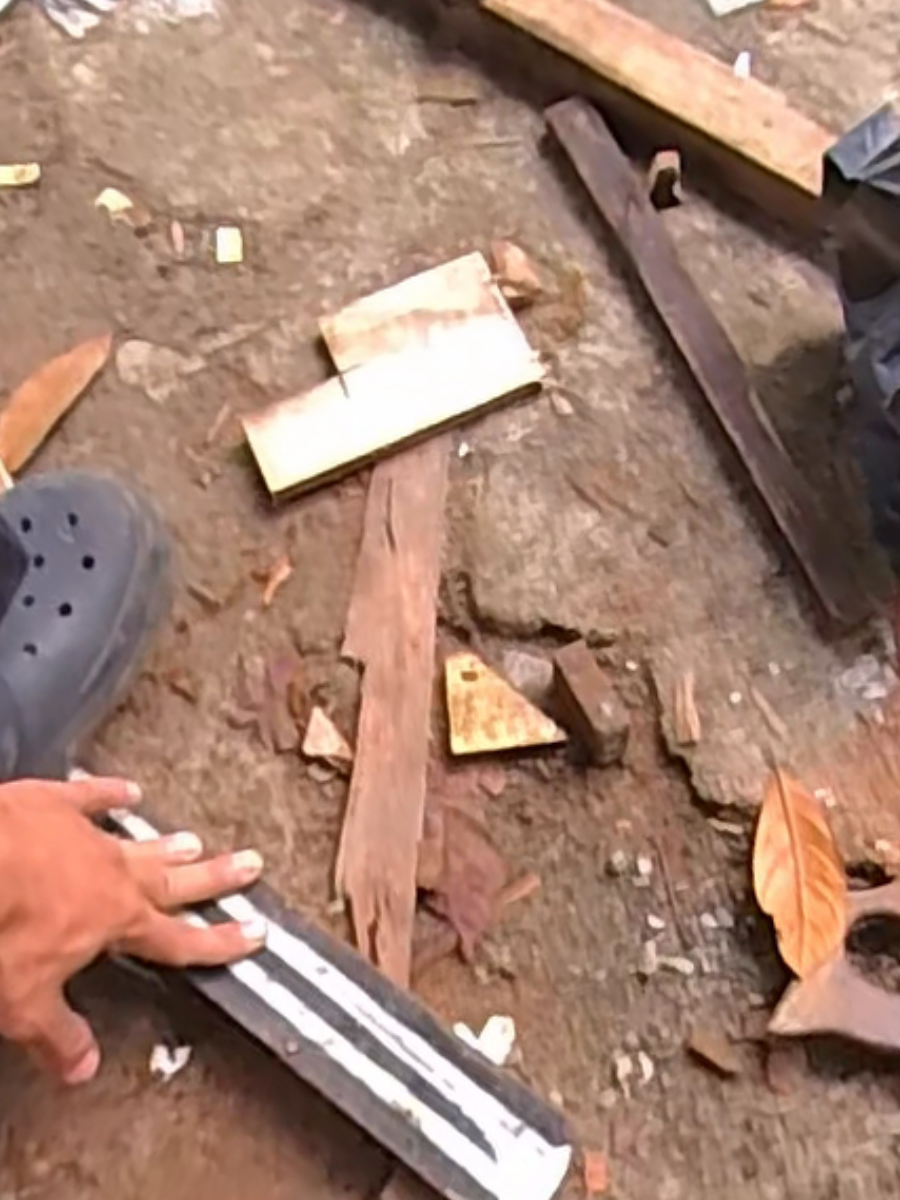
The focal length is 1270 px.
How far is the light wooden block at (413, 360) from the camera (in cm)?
78.0
